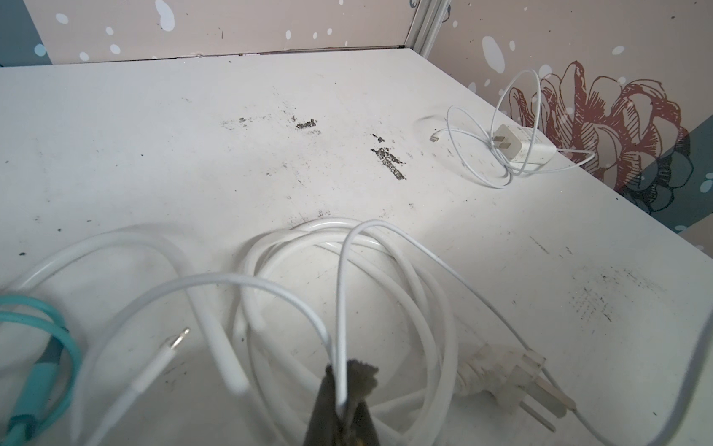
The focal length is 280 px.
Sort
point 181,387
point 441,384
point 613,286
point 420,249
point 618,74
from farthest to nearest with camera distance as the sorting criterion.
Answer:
point 618,74 → point 613,286 → point 420,249 → point 441,384 → point 181,387

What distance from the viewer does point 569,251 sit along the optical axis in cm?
28.8

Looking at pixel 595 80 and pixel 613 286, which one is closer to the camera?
pixel 613 286

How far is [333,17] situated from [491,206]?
0.37m

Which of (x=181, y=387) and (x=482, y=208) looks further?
(x=482, y=208)

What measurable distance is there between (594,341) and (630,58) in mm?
388

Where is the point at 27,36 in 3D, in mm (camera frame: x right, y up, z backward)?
(-304, 161, -243)

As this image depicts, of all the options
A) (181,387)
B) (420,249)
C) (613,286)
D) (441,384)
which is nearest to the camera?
(181,387)

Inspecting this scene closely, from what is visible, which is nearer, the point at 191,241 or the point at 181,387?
the point at 181,387

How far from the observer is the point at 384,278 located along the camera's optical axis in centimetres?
19.7

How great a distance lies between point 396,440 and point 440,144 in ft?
0.96

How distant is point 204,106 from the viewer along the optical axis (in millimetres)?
260

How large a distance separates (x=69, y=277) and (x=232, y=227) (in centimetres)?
8.7

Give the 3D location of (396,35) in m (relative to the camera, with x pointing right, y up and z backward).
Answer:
(0.076, 0.340, -0.562)

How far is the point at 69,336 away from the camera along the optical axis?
0.12m

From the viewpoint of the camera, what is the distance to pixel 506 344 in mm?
198

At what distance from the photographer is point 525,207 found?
0.31 m

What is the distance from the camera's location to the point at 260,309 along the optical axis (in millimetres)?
161

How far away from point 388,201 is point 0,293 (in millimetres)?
243

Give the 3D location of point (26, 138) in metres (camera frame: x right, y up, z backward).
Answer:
(-0.229, 0.055, -0.182)

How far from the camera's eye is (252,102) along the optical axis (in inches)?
11.31

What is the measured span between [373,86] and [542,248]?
0.895ft

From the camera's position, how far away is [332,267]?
19.4cm
